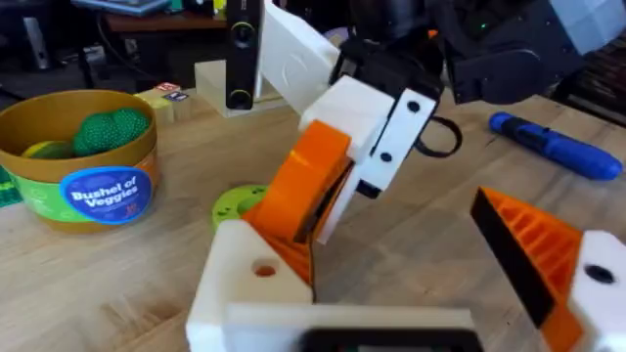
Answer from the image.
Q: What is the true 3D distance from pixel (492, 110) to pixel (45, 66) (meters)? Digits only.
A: 2.990
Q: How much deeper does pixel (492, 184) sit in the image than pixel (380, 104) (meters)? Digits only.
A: 0.348
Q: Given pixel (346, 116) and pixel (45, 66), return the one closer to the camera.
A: pixel (346, 116)
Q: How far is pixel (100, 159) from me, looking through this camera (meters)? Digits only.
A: 0.309
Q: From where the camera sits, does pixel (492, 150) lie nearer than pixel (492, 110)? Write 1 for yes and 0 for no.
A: 1
